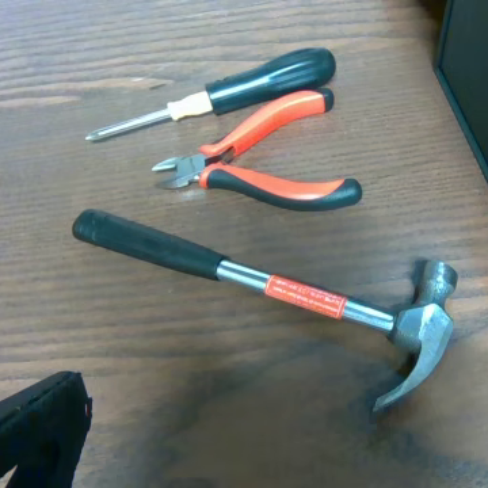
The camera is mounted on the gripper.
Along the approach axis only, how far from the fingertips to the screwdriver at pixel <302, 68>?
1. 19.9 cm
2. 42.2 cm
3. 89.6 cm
1. 19.9 cm
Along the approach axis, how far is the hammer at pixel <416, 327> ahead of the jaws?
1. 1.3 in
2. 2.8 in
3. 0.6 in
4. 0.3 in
2. 2.8 in
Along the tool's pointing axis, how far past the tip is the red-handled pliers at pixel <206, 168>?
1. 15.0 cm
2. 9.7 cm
1. 15.0 cm
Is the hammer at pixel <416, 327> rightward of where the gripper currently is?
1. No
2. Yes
2. Yes
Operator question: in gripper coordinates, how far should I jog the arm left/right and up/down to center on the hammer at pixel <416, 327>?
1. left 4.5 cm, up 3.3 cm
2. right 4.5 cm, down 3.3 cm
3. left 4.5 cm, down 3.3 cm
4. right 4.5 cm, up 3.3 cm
2. right 4.5 cm, down 3.3 cm
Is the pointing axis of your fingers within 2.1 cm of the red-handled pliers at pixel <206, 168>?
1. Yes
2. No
2. No
